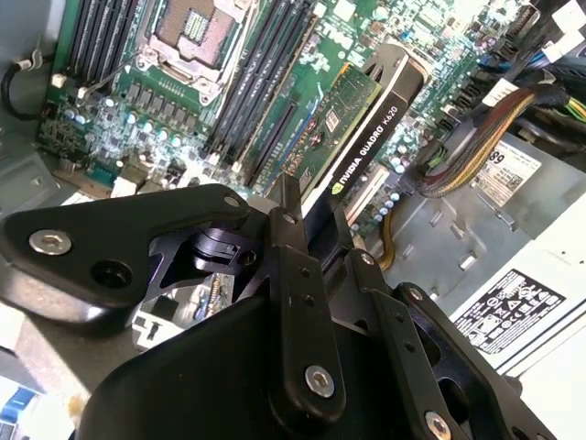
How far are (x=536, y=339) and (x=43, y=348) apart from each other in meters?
0.295

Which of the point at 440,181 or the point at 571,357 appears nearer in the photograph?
the point at 440,181

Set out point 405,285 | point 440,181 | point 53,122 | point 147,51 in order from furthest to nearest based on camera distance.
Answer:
point 53,122
point 147,51
point 440,181
point 405,285

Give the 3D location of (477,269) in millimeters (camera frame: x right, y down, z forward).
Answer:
(124, 34, 241)

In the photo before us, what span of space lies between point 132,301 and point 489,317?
0.809 feet

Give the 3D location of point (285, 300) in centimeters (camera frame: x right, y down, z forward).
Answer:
(-0.1, 1.8, 7.9)

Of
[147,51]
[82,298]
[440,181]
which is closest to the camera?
[82,298]

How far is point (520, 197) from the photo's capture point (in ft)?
0.778

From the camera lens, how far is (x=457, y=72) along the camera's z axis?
0.992 feet

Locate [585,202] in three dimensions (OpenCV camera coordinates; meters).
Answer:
(0.167, -0.010, 0.204)

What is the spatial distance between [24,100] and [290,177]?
0.262m

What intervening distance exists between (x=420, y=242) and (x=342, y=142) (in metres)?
0.199

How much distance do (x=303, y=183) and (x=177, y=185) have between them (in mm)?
226

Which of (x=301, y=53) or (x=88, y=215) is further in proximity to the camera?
(x=301, y=53)

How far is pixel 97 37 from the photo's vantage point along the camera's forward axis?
0.285 meters

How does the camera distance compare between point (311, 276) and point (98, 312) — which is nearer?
point (98, 312)

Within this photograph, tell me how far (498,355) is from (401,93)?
22.5 centimetres

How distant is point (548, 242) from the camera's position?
21.6cm

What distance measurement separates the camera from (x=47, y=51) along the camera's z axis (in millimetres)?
285

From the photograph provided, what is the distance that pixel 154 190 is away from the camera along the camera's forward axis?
0.337 metres

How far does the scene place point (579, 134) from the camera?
25.7cm

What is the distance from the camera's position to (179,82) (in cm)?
30.2

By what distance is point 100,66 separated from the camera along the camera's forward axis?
0.958 feet
